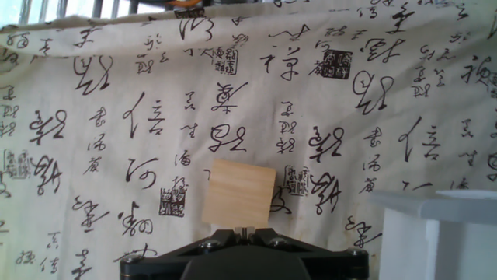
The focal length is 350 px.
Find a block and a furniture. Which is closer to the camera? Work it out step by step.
Block: at (238, 194), depth: about 32.1 cm
Furniture: at (439, 229), depth: about 19.1 cm
Compare the depths: 19.1 < 32.1
Closer to the camera: furniture
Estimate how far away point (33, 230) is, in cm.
36.8
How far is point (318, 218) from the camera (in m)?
0.364
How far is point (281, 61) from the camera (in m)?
0.385
